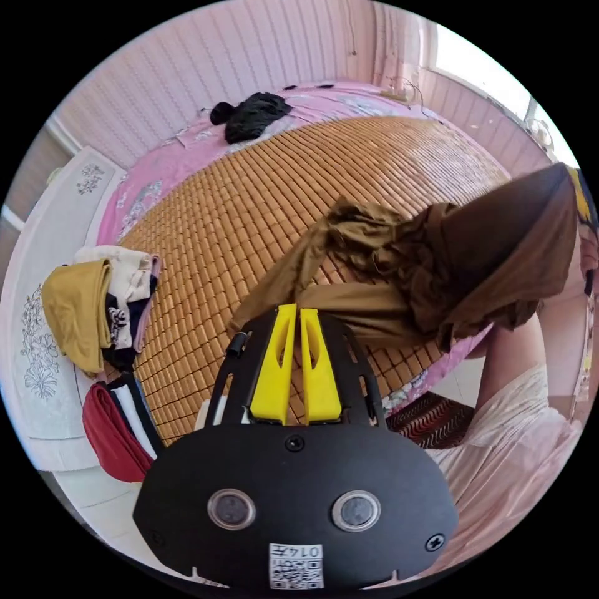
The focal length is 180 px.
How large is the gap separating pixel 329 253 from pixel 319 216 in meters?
0.106

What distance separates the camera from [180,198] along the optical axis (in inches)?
18.63

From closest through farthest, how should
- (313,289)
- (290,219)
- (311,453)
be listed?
(311,453)
(313,289)
(290,219)

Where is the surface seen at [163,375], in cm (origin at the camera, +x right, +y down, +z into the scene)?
(-35.5, 17.7, 34.8)

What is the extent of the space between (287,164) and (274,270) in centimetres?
36.9

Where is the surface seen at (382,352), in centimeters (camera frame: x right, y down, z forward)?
(14.6, 8.4, 29.6)

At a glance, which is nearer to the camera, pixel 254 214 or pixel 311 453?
pixel 311 453

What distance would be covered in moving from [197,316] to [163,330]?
0.130 metres

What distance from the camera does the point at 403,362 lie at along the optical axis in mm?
286

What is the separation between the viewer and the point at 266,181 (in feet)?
1.382

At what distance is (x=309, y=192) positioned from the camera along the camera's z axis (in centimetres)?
39.6

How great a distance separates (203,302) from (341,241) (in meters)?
0.331

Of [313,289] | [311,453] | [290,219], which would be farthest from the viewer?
[290,219]

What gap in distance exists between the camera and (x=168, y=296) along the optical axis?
0.389 metres

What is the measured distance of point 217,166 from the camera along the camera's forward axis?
47.9cm

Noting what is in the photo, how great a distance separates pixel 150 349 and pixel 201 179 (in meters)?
0.592

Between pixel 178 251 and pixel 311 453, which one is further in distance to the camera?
pixel 178 251

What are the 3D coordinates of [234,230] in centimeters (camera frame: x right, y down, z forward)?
(-16.6, -18.6, 39.4)

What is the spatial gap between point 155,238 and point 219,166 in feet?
1.117

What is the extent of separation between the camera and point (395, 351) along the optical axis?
0.959ft

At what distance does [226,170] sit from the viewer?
1.529 feet

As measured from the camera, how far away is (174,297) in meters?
0.385

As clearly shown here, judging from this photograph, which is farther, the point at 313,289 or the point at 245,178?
the point at 245,178
